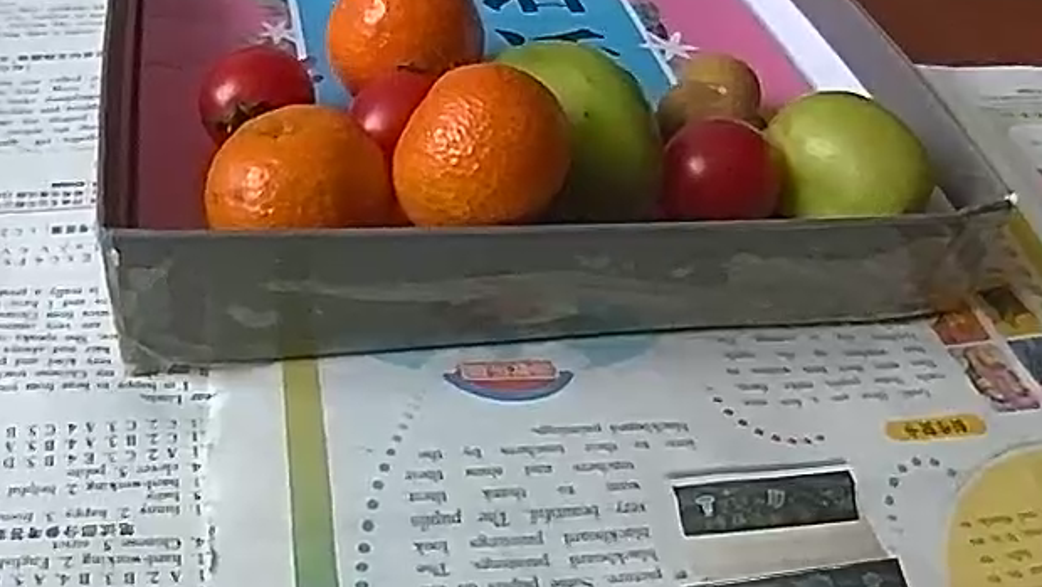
Input: To push the tomato seen at <256, 78> toward the orange seen at <479, 155>, which side of the tomato seen at <256, 78> does my hand go on, right or left, from the camera's view?
Output: left
Input: In a horizontally flipped copy of this photo, which side of the tomato seen at <256, 78> would the orange seen at <479, 155> be on: left or right?
Output: left
